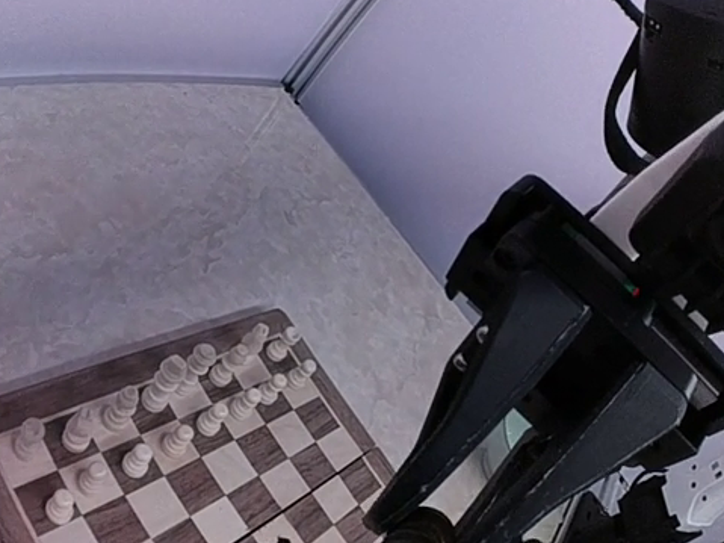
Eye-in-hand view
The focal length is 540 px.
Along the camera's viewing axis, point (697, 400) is 13.5 cm out.
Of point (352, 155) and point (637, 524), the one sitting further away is point (352, 155).
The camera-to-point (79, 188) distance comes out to 42.8 cm.
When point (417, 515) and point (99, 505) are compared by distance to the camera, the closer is point (417, 515).
